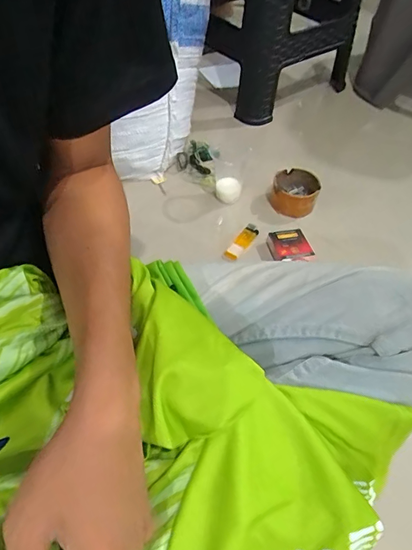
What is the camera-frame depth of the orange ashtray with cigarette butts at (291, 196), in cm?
72.9
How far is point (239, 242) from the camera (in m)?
0.660
